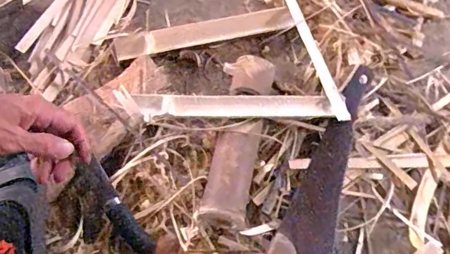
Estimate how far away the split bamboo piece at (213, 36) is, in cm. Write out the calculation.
Endpoints: (114, 50), (291, 16)
Actual size ~ 37.2 cm
Size in the image = sqrt((291 - 114)**2 + (50 - 16)**2) = 180 px
Focal length ~ 440 px
Depth = focal length * actual size / size in the image = 440 * 37.2 / 180 = 90.9 cm
